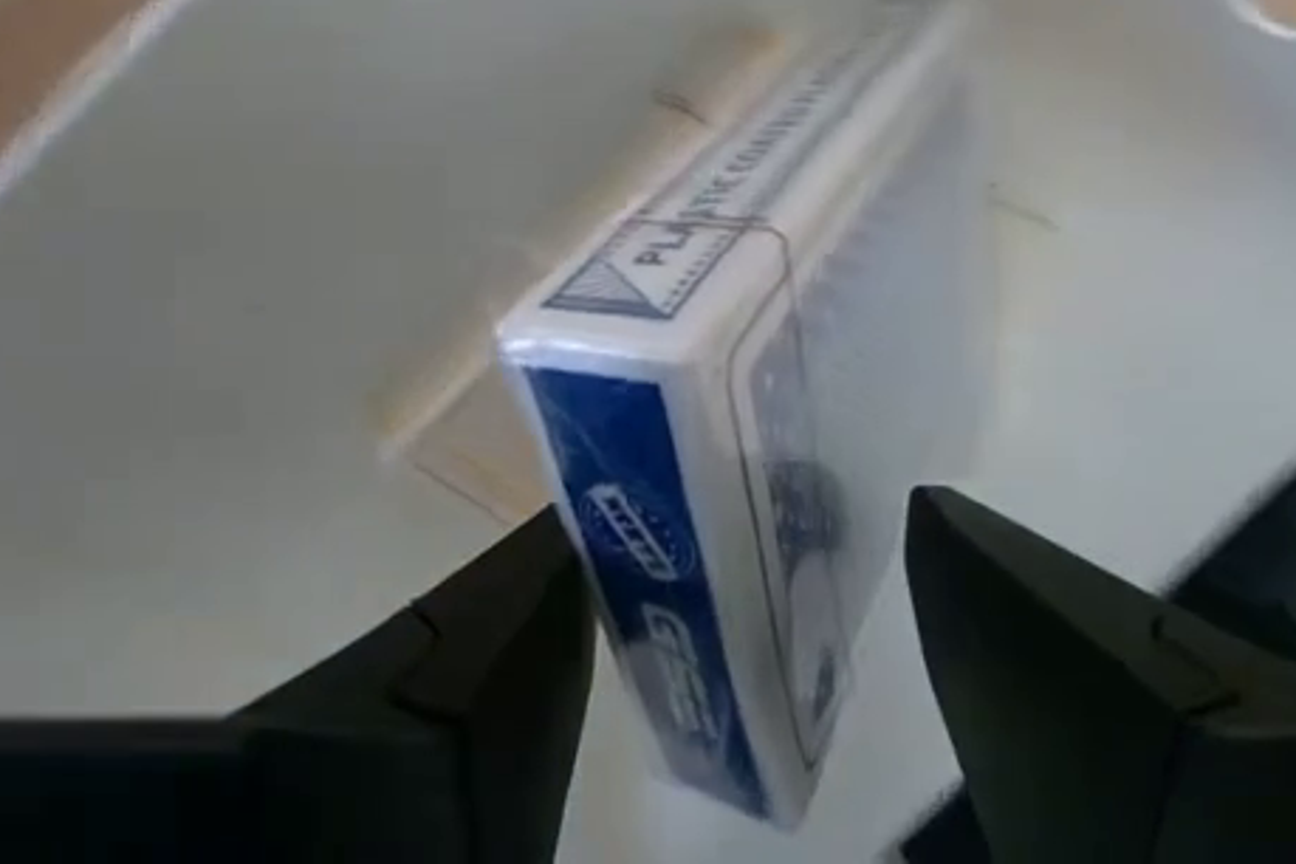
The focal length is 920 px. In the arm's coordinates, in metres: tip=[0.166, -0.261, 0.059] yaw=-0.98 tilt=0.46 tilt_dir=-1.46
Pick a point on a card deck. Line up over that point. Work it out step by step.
Card deck: pixel (744, 526)
Where the gripper would land: (764, 523)
Gap right in the picture ≈ -0.012 m
Gap up in the picture ≈ 0.019 m
Picture right, in the arm's axes = (cos(yaw), sin(yaw)) = (cos(-0.98), sin(-0.98)) = (0.557, -0.830)
Picture up, in the arm's axes = (-sin(yaw), cos(yaw)) = (0.830, 0.557)
Move = gap right × picture right + gap up × picture up = -0.012 × (0.557, -0.830) + 0.019 × (0.830, 0.557) = (0.009, 0.021) m
Target = tip + move = (0.166, -0.261) + (0.009, 0.021) = (0.175, -0.240) m
Distance to move = √(0.009² + 0.021²) = 0.023 m
Lined up before moving (within 0.02 m)? 0.023 ≥ 0.02, so no
